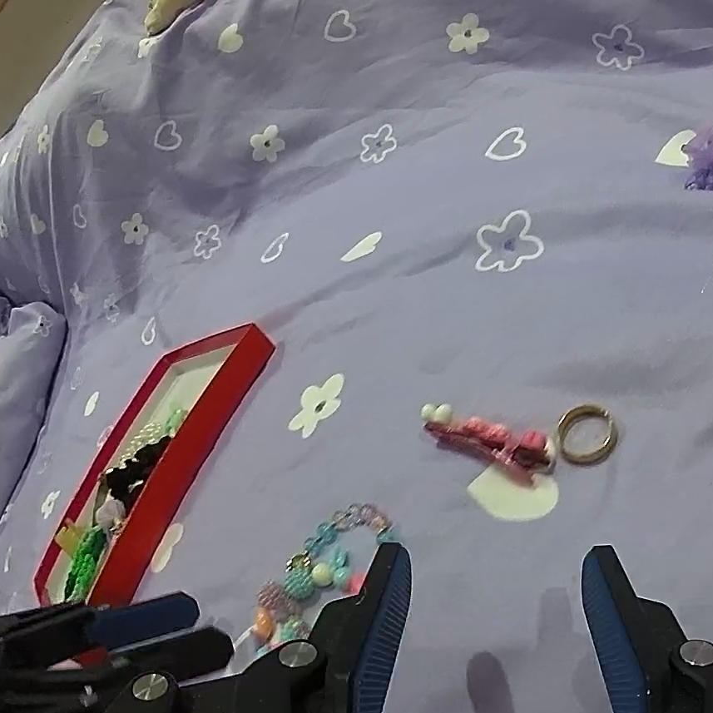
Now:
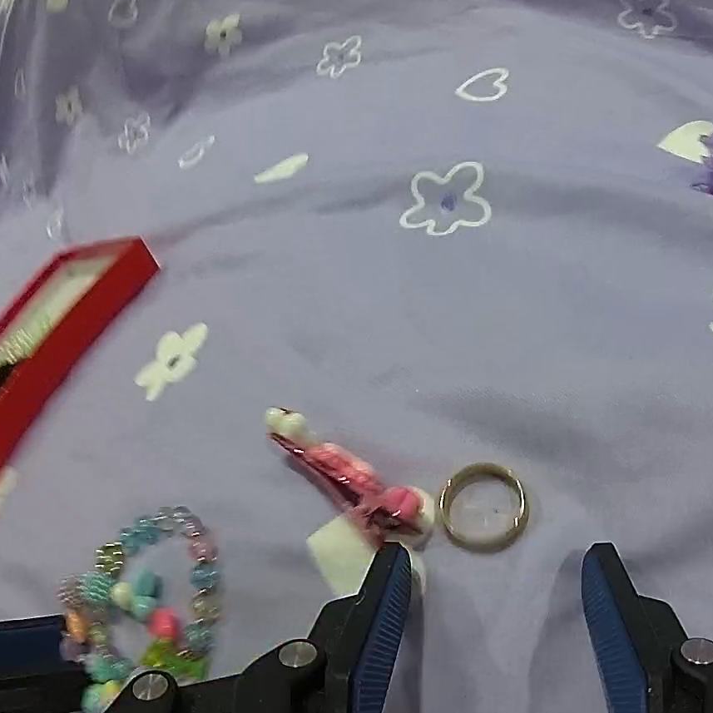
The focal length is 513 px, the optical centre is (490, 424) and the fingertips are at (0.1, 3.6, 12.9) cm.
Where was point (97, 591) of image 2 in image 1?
[294, 581]
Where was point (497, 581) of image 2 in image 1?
[604, 484]
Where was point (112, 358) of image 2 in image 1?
[255, 419]
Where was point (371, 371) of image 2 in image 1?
[487, 369]
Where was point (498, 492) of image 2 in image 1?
[594, 424]
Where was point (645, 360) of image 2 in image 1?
[675, 316]
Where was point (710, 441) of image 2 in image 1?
out of view
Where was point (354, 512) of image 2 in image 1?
[501, 455]
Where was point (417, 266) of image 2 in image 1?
[498, 294]
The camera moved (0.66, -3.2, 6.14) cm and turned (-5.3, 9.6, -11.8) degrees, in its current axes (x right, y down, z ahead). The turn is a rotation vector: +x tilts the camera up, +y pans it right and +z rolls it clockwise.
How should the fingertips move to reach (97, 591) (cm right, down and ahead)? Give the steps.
Same point in image 1: (294, 581)
Lens distortion: too large to triangulate
Depth ≈ 13.2 cm
Right of the camera ≈ -13.6 cm
Down from the camera ≈ 5.8 cm
From the fingertips = (right, down, depth) − fingertips = (-13.6, 5.8, 13.2) − (0.1, 3.6, 12.9) = (-13.7, 2.2, 0.3) cm
Between the fingers? no
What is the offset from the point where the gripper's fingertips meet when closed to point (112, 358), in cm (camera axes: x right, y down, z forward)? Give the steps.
Same point in image 1: (255, 419)
Lens distortion: too large to triangulate
Depth ≈ 22.0 cm
Right of the camera ≈ -20.4 cm
Down from the camera ≈ -3.6 cm
From the fingertips = (right, down, depth) − fingertips = (-20.4, -3.6, 22.0) − (0.1, 3.6, 12.9) = (-20.5, -7.2, 9.1) cm
Between the fingers? no
